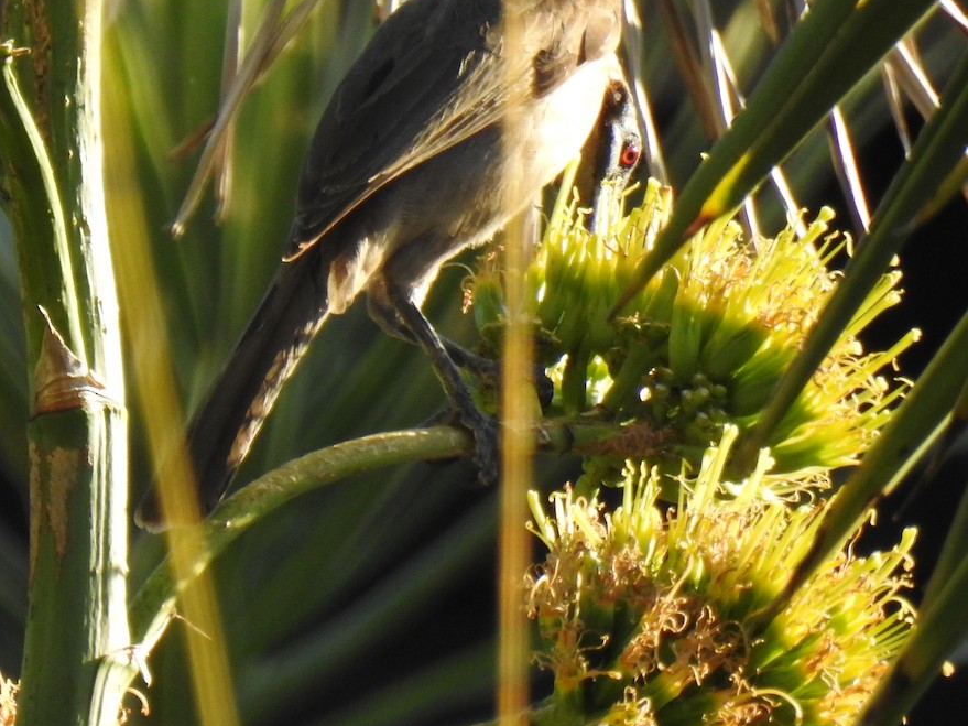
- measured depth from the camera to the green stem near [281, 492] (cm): 62.5
